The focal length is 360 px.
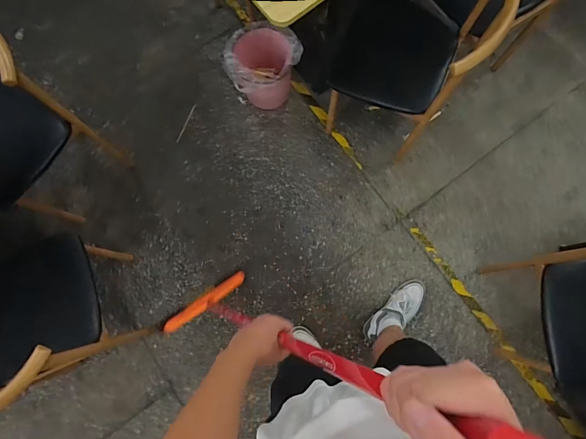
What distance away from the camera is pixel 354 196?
142.6cm

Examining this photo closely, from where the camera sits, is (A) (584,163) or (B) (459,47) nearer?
(B) (459,47)

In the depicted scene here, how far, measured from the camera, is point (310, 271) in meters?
1.358

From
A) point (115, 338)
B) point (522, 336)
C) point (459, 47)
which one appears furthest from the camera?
point (522, 336)

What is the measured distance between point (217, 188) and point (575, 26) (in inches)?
66.00

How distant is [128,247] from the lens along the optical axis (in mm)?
1356

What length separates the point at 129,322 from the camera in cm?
132.6

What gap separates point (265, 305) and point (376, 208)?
22.32 inches

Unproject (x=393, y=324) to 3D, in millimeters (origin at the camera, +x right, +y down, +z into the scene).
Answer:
(333, 348, 1196)

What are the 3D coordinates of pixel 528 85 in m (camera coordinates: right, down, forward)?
(1.034, -0.586, 1.583)

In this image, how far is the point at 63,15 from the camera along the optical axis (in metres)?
1.627

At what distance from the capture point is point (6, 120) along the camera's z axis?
1123mm

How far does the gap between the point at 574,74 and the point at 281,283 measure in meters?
1.540

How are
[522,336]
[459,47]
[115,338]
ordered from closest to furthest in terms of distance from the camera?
[115,338]
[459,47]
[522,336]

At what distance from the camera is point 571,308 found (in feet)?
3.963

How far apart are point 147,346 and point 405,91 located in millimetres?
1225

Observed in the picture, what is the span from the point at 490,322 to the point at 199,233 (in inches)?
44.53

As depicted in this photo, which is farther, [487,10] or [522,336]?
[522,336]

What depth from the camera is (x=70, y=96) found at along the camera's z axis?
1.515 meters

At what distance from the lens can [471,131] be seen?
1486mm

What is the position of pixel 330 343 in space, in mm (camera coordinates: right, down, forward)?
(137, 449, 1306)

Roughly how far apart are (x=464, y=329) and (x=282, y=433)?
1061 mm

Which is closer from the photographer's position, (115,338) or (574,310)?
(115,338)
